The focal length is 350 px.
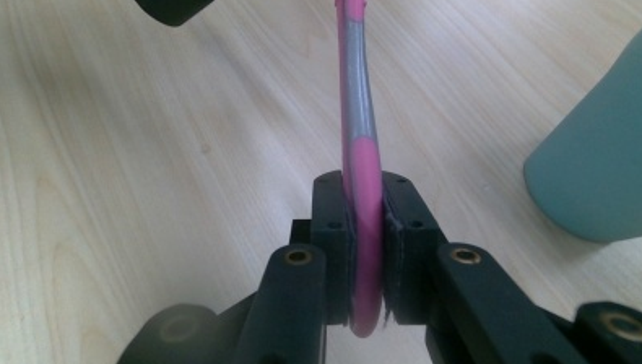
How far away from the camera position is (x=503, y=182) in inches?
8.13

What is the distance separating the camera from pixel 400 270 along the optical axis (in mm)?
69

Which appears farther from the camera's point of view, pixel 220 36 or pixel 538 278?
pixel 220 36

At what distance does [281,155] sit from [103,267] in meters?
0.103

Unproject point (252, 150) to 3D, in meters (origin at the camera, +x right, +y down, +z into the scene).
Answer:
(-0.039, -0.018, 0.201)

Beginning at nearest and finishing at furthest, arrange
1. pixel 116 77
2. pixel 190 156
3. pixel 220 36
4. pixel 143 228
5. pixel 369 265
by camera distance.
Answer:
1. pixel 369 265
2. pixel 143 228
3. pixel 190 156
4. pixel 116 77
5. pixel 220 36

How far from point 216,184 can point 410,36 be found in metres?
0.176

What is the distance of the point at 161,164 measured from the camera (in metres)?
0.192

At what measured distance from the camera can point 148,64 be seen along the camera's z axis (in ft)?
0.734

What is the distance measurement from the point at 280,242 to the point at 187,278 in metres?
0.046

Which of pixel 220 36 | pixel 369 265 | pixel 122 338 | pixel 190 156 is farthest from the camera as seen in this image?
pixel 220 36

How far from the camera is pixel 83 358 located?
14.9 centimetres

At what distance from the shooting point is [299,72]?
232 millimetres

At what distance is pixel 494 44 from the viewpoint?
262mm

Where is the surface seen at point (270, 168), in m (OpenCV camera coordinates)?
(-0.028, -0.008, 0.197)

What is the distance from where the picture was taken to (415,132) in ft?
0.714

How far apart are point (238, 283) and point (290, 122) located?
0.318 feet

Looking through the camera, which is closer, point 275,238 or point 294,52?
point 275,238

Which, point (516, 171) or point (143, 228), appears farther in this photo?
point (516, 171)

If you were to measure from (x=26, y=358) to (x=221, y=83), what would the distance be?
16.4cm

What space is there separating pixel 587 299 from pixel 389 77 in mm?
171

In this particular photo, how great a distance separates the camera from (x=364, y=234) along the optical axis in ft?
0.247

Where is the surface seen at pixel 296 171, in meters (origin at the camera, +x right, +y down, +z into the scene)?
(-0.013, -0.006, 0.197)
